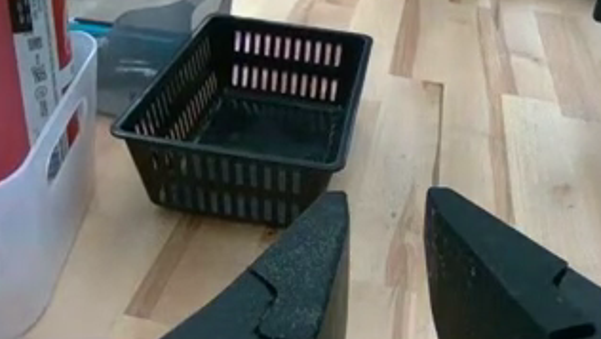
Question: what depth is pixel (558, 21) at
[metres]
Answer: 0.591

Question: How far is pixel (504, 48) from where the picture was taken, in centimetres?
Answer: 53.2

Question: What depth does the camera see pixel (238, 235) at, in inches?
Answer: 12.8

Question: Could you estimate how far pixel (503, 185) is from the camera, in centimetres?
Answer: 37.2

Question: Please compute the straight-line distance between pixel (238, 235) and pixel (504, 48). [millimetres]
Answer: 329

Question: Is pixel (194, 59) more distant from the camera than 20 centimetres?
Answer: Yes.

